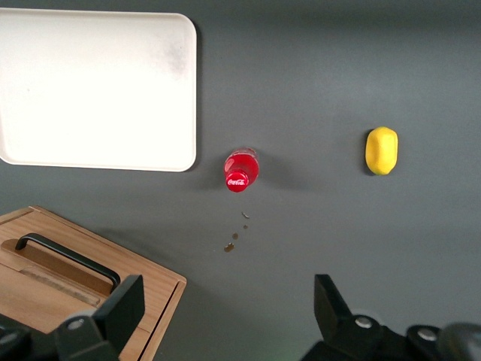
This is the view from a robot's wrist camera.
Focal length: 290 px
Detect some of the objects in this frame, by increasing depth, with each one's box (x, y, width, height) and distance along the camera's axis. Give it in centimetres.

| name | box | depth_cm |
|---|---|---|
| red Coca-Cola bottle | [224, 147, 35, 46] | 36.6 |
| wooden box | [0, 206, 186, 155] | 40.4 |
| yellow block | [365, 126, 33, 49] | 48.0 |
| white tray | [0, 8, 196, 163] | 51.9 |

